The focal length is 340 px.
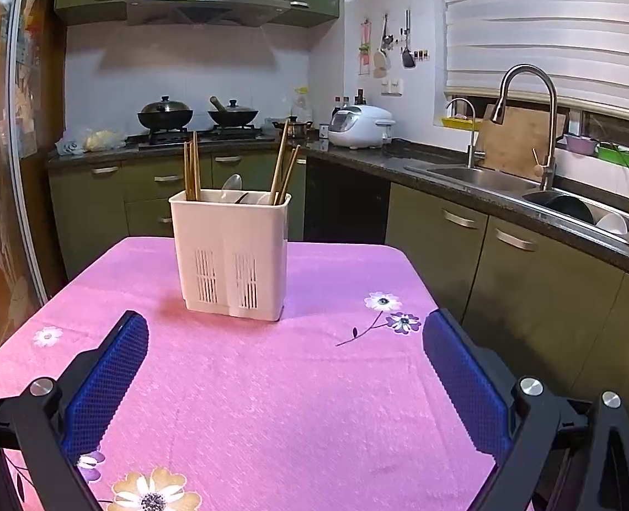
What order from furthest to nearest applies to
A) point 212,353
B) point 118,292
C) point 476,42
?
point 476,42 → point 118,292 → point 212,353

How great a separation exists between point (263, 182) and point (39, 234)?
1212 millimetres

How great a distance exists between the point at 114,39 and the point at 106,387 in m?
2.296

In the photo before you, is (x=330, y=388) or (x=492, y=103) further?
(x=492, y=103)

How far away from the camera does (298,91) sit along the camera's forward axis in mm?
2232

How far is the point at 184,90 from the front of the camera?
6.158 ft

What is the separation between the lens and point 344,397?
32.4 cm

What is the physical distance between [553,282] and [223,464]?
2.513ft

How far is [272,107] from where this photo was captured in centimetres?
220.9

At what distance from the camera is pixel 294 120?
210.5cm

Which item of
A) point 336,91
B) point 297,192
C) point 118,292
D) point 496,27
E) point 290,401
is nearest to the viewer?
point 290,401

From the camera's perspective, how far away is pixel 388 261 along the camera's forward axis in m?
0.623

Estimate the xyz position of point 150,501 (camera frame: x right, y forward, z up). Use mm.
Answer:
(-119, 191, -198)

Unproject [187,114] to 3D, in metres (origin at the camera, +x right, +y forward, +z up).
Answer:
(-0.688, 1.651, 0.765)

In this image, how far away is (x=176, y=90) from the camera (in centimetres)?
184.9

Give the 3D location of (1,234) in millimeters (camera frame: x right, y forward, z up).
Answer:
(-1008, 753, 37)

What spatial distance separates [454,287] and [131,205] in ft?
4.879

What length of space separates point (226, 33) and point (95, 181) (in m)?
1.320

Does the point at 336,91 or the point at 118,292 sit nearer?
the point at 118,292

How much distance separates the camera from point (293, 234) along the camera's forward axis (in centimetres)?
186.4

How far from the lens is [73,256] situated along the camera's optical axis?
1.458 m

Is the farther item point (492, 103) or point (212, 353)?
point (492, 103)

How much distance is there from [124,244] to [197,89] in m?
1.697
